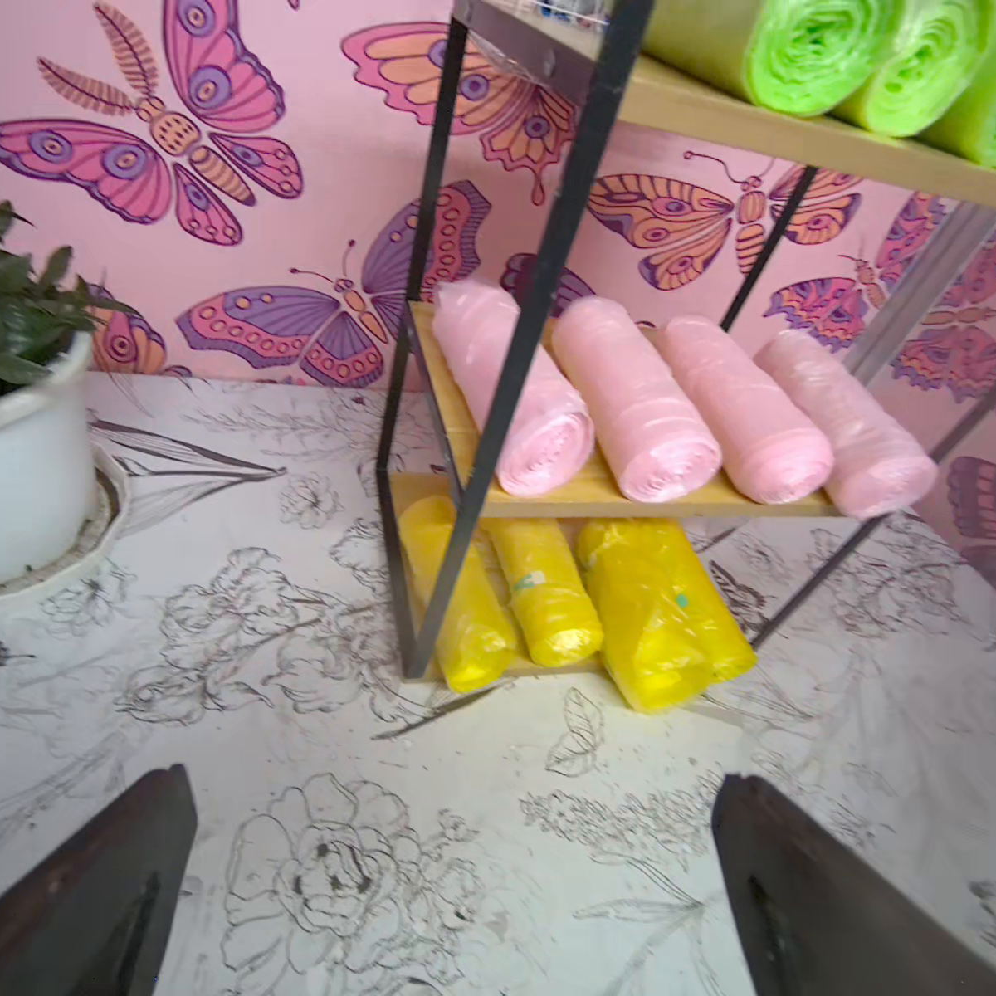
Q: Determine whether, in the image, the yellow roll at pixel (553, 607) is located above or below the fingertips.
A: above
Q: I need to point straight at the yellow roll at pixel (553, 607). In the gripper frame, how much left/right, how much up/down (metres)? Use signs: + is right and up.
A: 0.068, -0.165
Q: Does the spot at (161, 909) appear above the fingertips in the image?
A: no
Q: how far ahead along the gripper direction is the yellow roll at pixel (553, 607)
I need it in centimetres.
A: 26.0
